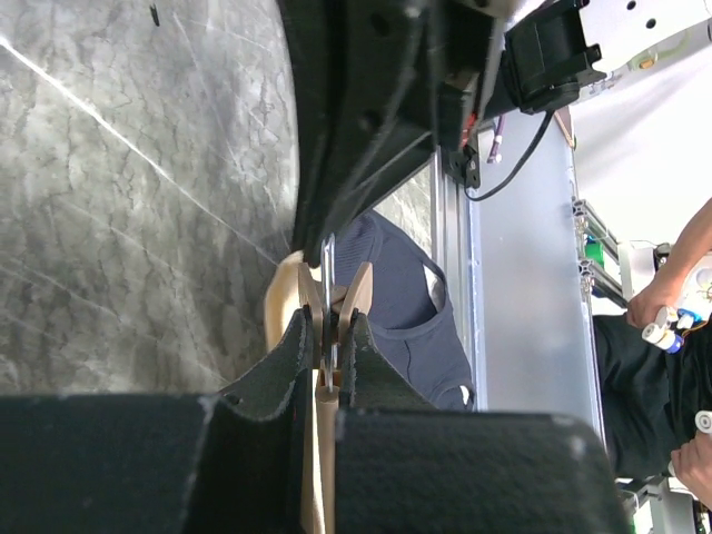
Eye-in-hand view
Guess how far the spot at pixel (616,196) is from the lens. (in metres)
1.640 metres

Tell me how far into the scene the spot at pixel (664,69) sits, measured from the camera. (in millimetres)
1021 millimetres

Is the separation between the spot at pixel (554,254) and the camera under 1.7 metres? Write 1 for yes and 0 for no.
1

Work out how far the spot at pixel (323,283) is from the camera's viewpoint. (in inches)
6.0 inches

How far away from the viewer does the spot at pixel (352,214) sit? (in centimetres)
19.6 centimetres

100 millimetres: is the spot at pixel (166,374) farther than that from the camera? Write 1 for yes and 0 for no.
1

